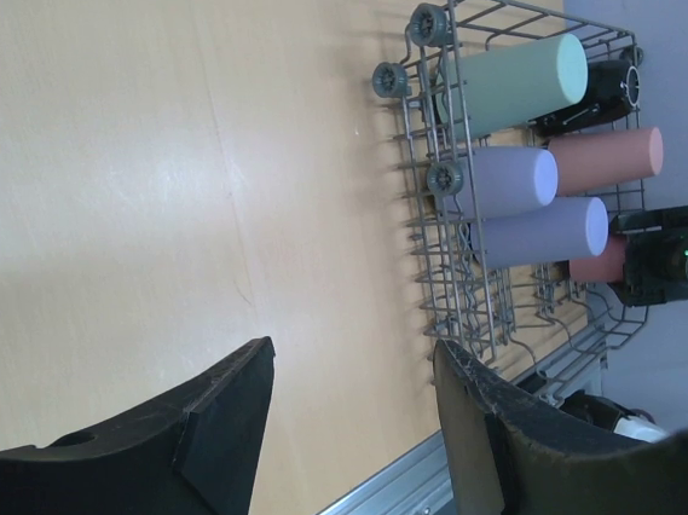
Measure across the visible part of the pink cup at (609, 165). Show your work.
Real span ~ 6.7 cm
Edge pixels: (603, 133), (613, 184)
Span in the image = sqrt((613 - 603)**2 + (184 - 133)**2) = 52 px
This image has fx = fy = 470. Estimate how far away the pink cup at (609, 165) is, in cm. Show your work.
Depth = focal length * real span / span in the image = 470 * 6.7 / 52 = 60.6 cm
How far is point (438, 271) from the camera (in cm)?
51.6
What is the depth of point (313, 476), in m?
0.422
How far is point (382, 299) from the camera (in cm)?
46.9
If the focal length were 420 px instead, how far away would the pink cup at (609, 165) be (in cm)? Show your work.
Depth = focal length * real span / span in the image = 420 * 6.7 / 52 = 54.1 cm
